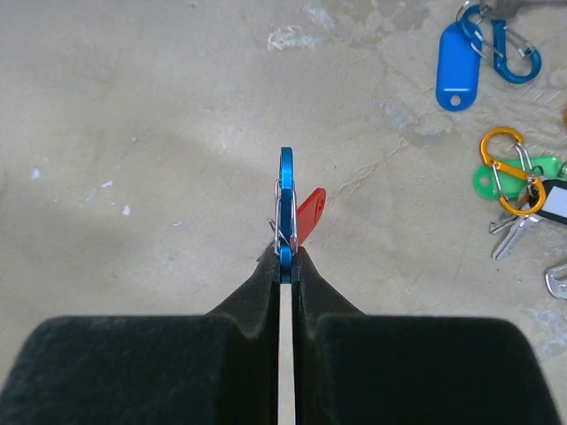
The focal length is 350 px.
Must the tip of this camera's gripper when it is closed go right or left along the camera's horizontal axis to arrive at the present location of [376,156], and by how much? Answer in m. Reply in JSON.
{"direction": "right", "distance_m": 0.053}

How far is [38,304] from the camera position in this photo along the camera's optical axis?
252mm

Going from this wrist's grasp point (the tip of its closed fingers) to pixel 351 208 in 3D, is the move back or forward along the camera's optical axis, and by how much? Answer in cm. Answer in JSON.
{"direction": "forward", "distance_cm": 6.4}

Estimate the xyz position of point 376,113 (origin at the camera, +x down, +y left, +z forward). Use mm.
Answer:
(-61, -51, 205)

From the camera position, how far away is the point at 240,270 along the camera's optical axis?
228 millimetres

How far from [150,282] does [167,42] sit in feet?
0.515

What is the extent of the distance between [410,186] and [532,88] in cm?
8.4

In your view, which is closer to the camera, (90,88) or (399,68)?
(399,68)

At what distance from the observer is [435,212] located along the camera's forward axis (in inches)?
8.15

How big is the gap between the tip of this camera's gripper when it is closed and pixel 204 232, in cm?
9.6

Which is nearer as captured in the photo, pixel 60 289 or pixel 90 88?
pixel 90 88

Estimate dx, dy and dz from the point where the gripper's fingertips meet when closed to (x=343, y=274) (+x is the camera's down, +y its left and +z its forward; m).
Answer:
(0.020, -0.035, 0.070)

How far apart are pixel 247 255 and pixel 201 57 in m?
0.127

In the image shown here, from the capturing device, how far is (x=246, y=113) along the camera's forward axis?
0.215m

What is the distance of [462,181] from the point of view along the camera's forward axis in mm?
203

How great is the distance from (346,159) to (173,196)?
114mm

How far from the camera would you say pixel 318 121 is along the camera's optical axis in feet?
0.688

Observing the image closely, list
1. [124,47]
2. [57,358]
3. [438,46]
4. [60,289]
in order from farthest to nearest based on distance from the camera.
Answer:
[60,289] > [124,47] > [438,46] > [57,358]

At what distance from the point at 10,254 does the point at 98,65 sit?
151 millimetres

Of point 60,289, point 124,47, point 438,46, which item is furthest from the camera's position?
point 60,289

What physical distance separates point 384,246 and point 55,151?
0.750 feet

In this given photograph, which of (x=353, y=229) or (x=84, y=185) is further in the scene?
(x=84, y=185)

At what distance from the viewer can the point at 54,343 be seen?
0.033 metres

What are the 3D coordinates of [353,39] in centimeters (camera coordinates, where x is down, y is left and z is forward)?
(-10.4, -3.8, 20.1)

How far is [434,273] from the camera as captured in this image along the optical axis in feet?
0.694

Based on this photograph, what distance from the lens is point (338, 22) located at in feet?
0.660

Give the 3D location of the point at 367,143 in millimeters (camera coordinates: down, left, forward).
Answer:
(-44, -46, 207)
